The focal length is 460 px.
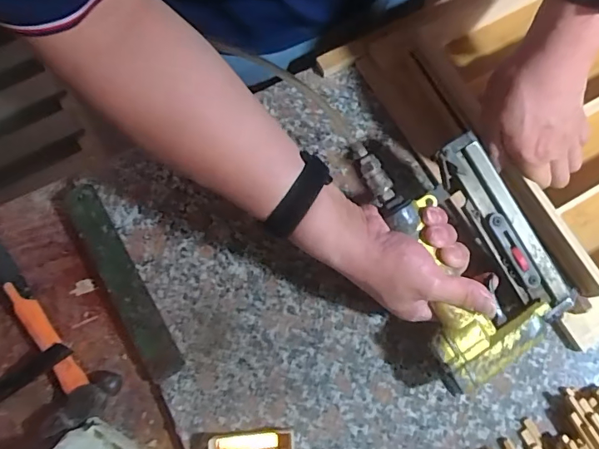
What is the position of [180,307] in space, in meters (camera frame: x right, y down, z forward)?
(-0.117, 0.081, 0.475)

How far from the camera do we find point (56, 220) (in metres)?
0.520

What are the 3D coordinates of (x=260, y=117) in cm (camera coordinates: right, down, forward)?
(-3.0, -8.4, 36.4)

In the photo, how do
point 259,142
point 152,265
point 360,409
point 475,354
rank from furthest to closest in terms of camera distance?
point 152,265
point 360,409
point 475,354
point 259,142

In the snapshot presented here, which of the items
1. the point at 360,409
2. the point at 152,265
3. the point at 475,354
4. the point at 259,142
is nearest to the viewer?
the point at 259,142

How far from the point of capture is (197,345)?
46.4 centimetres

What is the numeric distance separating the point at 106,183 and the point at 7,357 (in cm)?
19.6

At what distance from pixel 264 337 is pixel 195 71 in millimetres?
256

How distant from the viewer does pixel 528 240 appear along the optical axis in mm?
403

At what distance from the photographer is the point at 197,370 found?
0.457 metres

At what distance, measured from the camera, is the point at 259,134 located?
14.08 inches

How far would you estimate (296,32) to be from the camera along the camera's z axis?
1.698ft

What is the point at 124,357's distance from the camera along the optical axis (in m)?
0.481

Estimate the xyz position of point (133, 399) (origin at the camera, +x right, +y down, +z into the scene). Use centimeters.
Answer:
(-16.0, 16.9, 47.2)

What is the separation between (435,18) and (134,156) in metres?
0.362

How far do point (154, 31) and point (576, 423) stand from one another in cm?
47.7

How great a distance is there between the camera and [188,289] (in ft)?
1.573

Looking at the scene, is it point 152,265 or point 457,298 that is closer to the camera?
point 457,298

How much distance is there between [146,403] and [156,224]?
17.6cm

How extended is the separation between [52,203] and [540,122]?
0.498m

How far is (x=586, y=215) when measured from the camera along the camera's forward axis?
450mm

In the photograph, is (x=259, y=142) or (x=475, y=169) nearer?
(x=259, y=142)

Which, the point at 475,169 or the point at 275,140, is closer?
the point at 275,140
